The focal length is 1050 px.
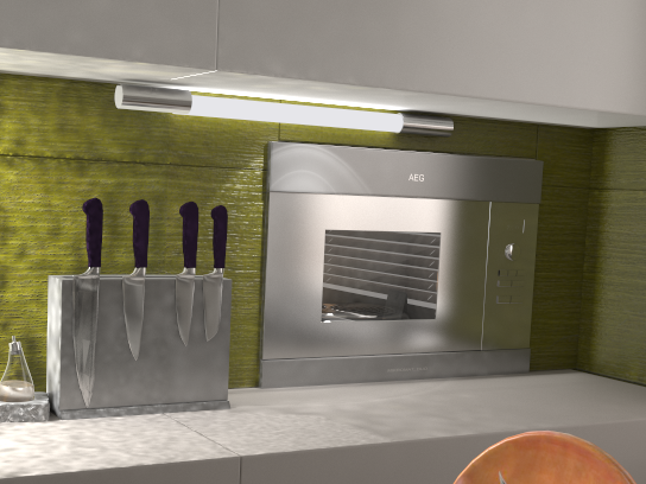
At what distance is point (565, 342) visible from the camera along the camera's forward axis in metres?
2.39

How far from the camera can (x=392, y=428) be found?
1.69 m

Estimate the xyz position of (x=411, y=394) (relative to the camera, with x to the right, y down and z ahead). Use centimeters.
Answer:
(17, 29, 200)

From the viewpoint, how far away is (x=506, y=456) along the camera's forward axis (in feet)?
2.14

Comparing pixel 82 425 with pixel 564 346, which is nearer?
pixel 82 425

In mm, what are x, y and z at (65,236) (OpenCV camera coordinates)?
(-439, -9, 1799)

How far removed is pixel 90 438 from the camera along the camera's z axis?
1.54 m

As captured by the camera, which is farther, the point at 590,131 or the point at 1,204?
the point at 590,131

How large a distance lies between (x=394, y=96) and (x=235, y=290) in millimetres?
463

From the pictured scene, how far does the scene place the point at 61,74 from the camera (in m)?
1.71

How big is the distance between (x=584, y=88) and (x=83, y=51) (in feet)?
3.03

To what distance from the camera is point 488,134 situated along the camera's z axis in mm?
2239

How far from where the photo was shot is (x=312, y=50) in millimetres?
1637

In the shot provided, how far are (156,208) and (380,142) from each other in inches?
19.2

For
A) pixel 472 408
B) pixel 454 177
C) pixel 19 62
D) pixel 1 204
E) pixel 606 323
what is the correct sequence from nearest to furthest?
1. pixel 19 62
2. pixel 1 204
3. pixel 472 408
4. pixel 454 177
5. pixel 606 323

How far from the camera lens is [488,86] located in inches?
71.3

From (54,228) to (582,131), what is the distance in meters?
1.21

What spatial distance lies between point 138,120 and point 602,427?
972mm

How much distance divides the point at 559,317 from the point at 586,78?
2.14 ft

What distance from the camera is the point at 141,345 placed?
5.64 feet

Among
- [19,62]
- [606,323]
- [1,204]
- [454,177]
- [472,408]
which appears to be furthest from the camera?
[606,323]

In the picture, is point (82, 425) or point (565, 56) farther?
point (565, 56)

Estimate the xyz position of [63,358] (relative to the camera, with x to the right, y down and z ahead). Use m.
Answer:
(-0.41, 0.19, 1.65)
